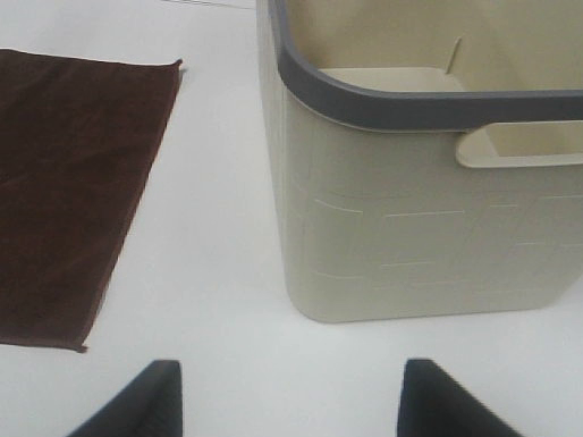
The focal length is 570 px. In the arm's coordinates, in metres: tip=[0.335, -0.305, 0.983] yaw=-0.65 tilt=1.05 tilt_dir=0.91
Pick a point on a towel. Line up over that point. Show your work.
Towel: pixel (31, 183)
Where the gripper would land: below the picture
Gap right in the picture ≈ -0.203 m
Gap up in the picture ≈ 0.298 m
Picture right, in the arm's axes = (cos(yaw), sin(yaw)) = (cos(-0.65), sin(-0.65)) = (0.796, -0.605)
Picture up, in the arm's axes = (-sin(yaw), cos(yaw)) = (0.605, 0.796)
Move = gap right × picture right + gap up × picture up = -0.203 × (0.796, -0.605) + 0.298 × (0.605, 0.796) = (0.019, 0.360) m
Goal = tip + move = (0.335, -0.305) + (0.019, 0.360) = (0.354, 0.055) m
Length of the move = √(0.019² + 0.360²) = 0.361 m
Lined up before the move (within 0.02 m)? 0.361 ≥ 0.02, so no
